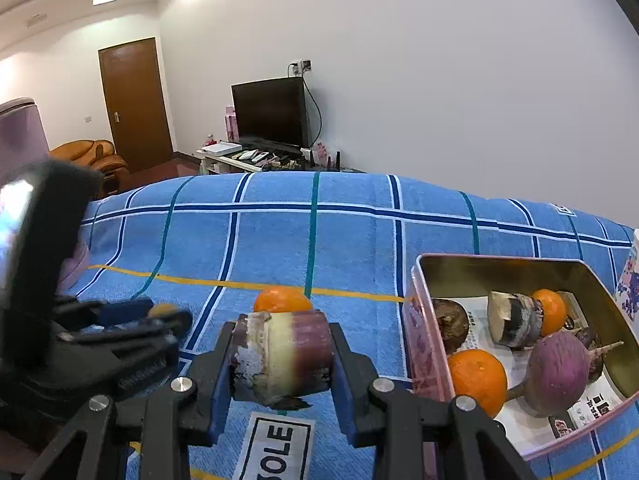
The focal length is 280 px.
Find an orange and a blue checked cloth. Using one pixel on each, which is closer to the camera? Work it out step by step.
Orange: at (277, 299), depth ~ 19.0 cm
Blue checked cloth: at (236, 226), depth ~ 27.3 cm
Compare the depths: 19.0 < 27.3
Closer to the camera: orange
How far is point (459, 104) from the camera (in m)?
0.875
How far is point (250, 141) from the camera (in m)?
2.022
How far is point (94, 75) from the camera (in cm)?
279.0
